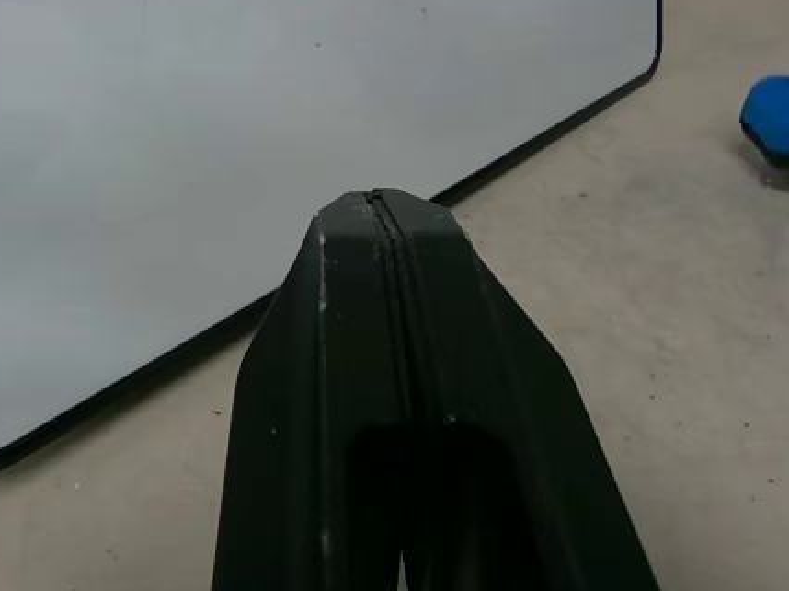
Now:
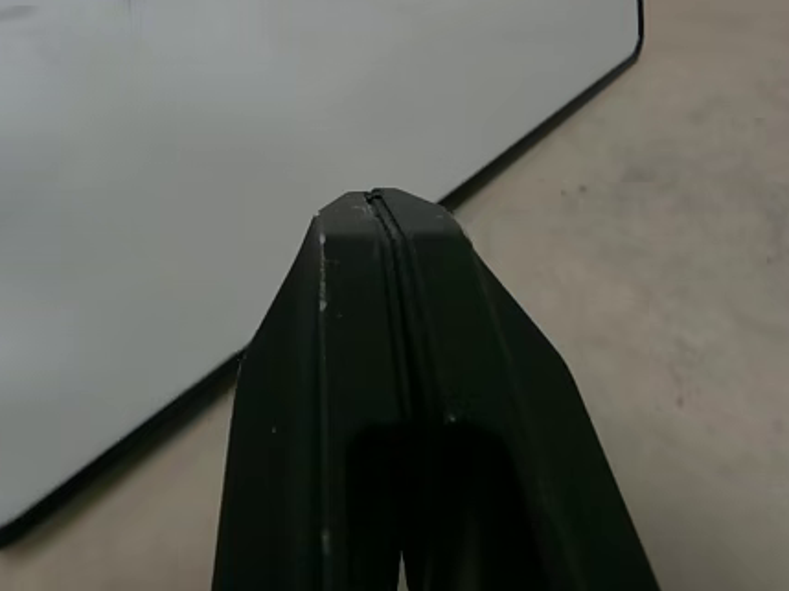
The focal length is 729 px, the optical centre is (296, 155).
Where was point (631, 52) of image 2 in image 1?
[647, 68]
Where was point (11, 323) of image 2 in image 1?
[16, 265]
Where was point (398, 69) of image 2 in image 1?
[405, 62]
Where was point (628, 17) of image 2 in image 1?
[645, 34]
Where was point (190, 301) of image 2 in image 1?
[186, 264]
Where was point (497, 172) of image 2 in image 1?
[501, 173]
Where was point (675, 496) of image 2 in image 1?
[634, 482]
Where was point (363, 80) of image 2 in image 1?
[369, 70]
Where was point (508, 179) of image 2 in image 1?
[511, 180]
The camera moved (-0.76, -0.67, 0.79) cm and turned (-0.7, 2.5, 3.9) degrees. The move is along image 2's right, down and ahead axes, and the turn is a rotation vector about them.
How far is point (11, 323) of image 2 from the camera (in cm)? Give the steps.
Match in image 1: (16, 265)
Lens distortion: small
Without the rotation = (16, 265) rotated by (0.7, -2.5, -3.9) degrees = (-13, 278)
Shift in y = 278 - 323 = -45 px
Pixels from centre = 278 - 155 = 123 px
Depth = (focal length × move down - pixels from centre × move ahead) / shift = (729 × (-0.67) - 123 × 0.79) / (-45) = (-488.43 - 97.17) / (-45) = -585.6 / (-45) = 13.0 cm
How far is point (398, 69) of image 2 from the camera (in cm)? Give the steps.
Match in image 1: (405, 62)
Lens distortion: small
Without the rotation = (405, 62) rotated by (0.7, -2.5, -3.9) degrees = (366, 47)
Shift in x = 366 - 398 = -32 px
Pixels from centre = 366 - 296 = 70 px
Depth = (focal length × move right - pixels from centre × move ahead) / shift = (729 × (-0.76) - 70 × 0.79) / (-32) = (-554.04 - 55.3) / (-32) = -609.34 / (-32) = 19.0 cm
